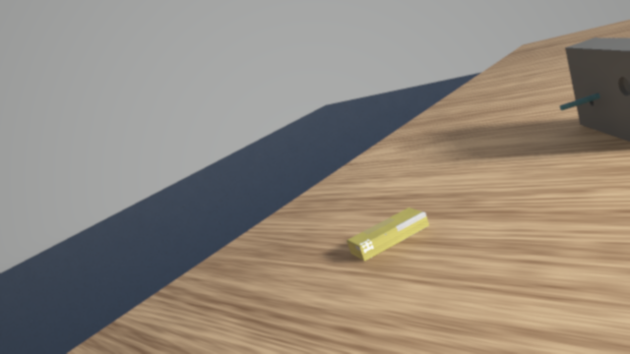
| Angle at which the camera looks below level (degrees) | 15 |
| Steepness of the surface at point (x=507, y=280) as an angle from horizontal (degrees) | 0 |
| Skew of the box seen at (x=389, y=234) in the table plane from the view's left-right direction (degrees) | 25 |
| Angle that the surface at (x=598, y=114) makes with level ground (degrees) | 90 |
